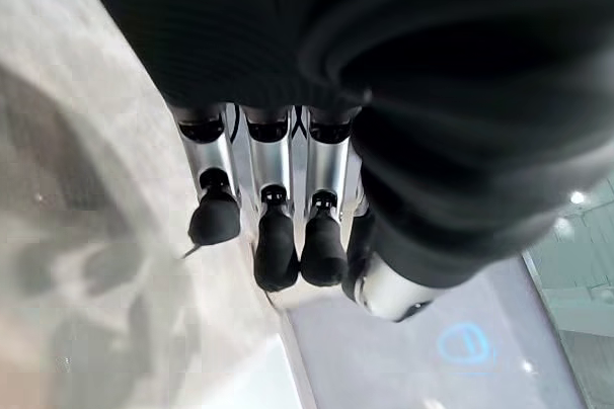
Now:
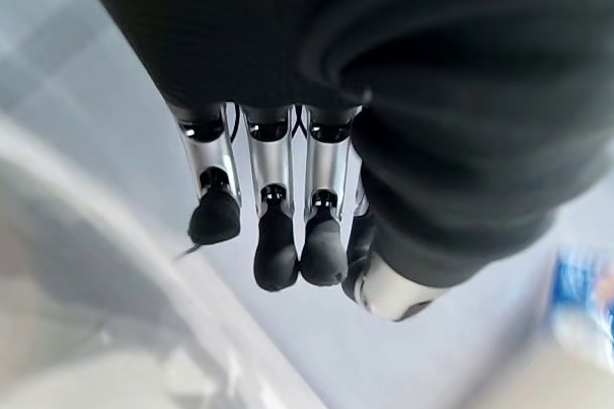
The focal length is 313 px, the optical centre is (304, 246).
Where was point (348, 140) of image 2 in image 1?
on the gripper
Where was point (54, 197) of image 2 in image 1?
hidden
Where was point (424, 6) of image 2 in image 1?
on the gripper
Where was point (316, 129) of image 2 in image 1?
on the gripper
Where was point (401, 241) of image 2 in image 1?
on the gripper
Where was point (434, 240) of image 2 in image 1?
on the gripper
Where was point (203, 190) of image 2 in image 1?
on the gripper
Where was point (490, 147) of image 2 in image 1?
on the gripper
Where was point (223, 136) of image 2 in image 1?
on the gripper
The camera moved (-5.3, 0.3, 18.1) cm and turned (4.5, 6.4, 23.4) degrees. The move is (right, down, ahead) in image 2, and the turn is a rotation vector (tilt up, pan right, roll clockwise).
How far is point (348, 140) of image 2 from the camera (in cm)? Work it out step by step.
Same point in image 1: it moves with the camera, so can't triangulate
Depth ~ 12.3 cm
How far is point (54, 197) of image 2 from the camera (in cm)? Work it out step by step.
Same point in image 1: hidden, so can't triangulate
Depth ~ 24.9 cm
